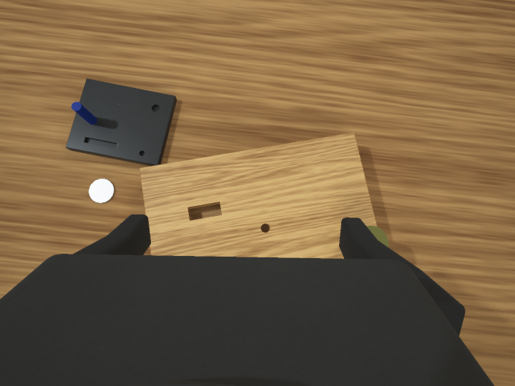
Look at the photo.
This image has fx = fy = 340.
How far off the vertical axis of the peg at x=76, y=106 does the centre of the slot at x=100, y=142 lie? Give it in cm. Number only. 2.1
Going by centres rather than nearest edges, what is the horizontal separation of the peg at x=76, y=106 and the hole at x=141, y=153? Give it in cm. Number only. 5.2
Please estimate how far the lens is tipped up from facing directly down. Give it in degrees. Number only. 10
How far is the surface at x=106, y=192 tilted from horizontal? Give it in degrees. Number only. 0
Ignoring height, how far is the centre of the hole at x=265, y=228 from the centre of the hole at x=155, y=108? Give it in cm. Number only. 14.2
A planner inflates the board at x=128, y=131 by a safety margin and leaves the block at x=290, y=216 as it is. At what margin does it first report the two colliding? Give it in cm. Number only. 0.6
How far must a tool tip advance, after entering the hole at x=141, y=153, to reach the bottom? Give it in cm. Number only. 0.4
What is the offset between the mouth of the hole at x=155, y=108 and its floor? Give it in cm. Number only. 0.3
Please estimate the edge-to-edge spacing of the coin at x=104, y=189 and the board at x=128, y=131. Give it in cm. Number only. 1.9
